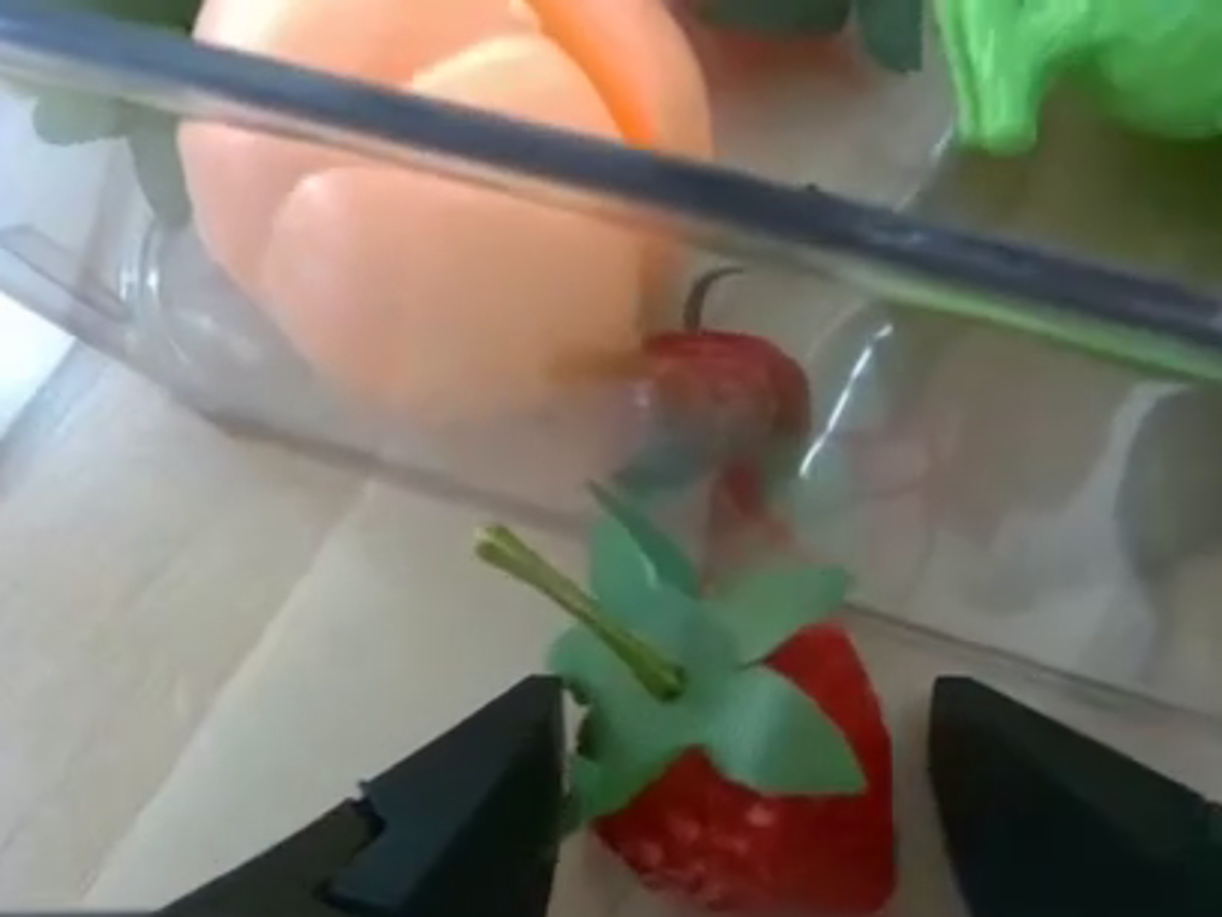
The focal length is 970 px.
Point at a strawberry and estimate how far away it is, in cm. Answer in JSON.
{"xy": [729, 774], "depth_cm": 9.7}
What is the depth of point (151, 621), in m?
0.123
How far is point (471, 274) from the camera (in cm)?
9.3
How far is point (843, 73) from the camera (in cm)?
13.6
